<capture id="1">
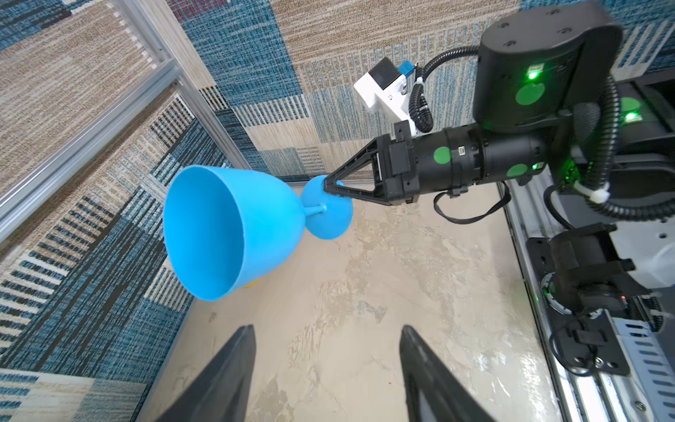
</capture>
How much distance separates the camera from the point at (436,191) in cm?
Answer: 23.5 cm.
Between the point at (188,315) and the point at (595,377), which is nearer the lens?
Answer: Closer: the point at (595,377)
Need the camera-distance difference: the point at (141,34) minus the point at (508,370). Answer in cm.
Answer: By about 14.3 cm.
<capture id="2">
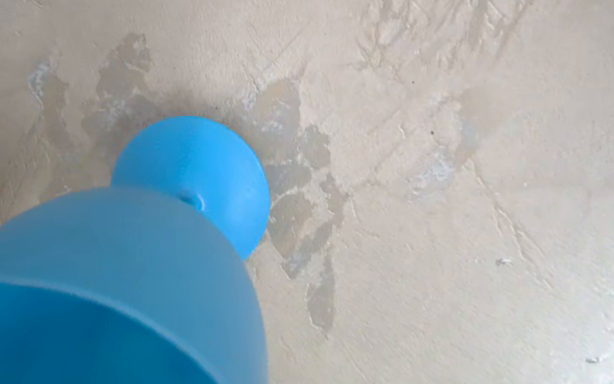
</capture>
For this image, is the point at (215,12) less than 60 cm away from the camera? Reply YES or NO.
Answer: YES.
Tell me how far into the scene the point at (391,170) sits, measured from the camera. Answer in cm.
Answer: Depth: 25.0 cm.
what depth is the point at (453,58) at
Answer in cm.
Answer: The depth is 24.1 cm.
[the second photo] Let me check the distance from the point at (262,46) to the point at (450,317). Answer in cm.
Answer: That's roughly 15.1 cm.
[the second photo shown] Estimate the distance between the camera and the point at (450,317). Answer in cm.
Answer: Roughly 25.3 cm.
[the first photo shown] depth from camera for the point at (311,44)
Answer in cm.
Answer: The point at (311,44) sits about 47.2 cm away.
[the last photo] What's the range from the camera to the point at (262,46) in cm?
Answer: Roughly 25.4 cm from the viewpoint.
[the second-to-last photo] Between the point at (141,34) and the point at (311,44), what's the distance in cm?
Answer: Around 37.2 cm.
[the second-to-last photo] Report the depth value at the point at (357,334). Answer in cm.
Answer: The depth is 45.1 cm.
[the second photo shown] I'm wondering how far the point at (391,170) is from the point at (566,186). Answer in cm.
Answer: ~7.5 cm
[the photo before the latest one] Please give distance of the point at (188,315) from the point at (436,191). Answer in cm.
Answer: Looks like 62.7 cm.
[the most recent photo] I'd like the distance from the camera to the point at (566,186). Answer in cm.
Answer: Its depth is about 24.0 cm.
